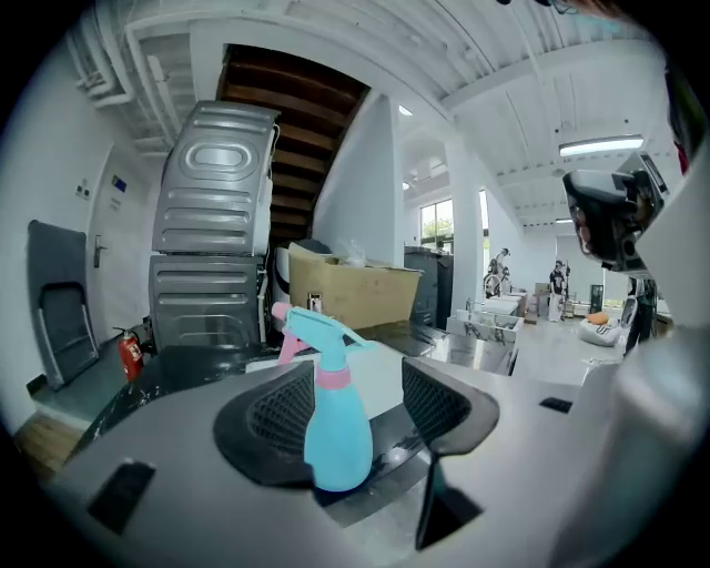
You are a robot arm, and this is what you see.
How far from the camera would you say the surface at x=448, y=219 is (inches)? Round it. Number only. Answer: 217
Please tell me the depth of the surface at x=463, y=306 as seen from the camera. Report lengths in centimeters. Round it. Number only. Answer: 144
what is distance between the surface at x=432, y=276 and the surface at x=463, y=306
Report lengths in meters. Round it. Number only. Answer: 0.43
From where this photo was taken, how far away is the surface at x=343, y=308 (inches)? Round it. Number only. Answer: 26
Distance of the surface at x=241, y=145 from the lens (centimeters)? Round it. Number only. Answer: 58
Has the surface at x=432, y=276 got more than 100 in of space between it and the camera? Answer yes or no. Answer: No.
